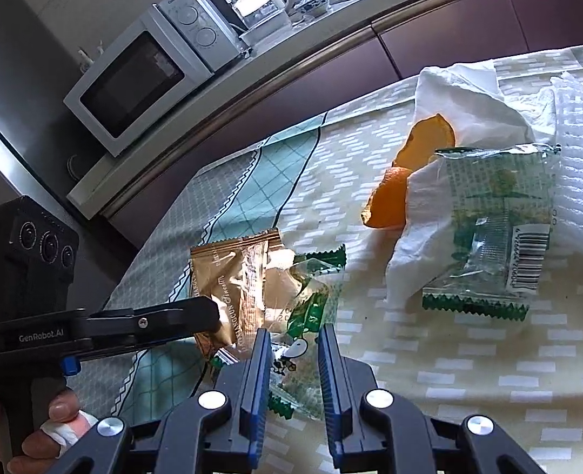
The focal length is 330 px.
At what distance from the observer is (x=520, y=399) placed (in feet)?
0.288

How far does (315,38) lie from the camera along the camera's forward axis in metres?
0.527

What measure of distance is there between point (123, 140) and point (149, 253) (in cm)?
58.1

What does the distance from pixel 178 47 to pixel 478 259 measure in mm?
788

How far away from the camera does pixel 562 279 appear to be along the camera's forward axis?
0.106m

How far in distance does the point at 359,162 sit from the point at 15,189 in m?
0.723

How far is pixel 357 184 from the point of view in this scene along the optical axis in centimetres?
23.9

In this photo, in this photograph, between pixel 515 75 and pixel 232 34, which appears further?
pixel 232 34

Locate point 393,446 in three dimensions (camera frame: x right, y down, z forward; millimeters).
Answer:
(22, 45, 59)

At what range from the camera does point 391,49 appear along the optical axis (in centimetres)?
54.2

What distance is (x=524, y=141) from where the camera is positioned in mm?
123

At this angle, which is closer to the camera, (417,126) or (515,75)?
(417,126)

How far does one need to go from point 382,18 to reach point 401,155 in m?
0.484

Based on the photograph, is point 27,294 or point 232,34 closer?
point 27,294

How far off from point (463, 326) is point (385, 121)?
0.696 ft

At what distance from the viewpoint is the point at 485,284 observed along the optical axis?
115mm

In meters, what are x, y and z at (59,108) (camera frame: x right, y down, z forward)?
(-0.694, -0.399, 0.767)

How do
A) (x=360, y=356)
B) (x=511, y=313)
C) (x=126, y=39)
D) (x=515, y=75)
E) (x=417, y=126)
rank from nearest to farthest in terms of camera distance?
(x=511, y=313), (x=360, y=356), (x=417, y=126), (x=515, y=75), (x=126, y=39)

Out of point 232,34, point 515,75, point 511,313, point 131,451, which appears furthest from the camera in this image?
point 232,34

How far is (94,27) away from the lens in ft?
2.850

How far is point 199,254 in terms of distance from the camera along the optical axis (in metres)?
0.211

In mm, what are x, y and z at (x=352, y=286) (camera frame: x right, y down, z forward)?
(32, 26, 173)

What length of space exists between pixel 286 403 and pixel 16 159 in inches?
32.39
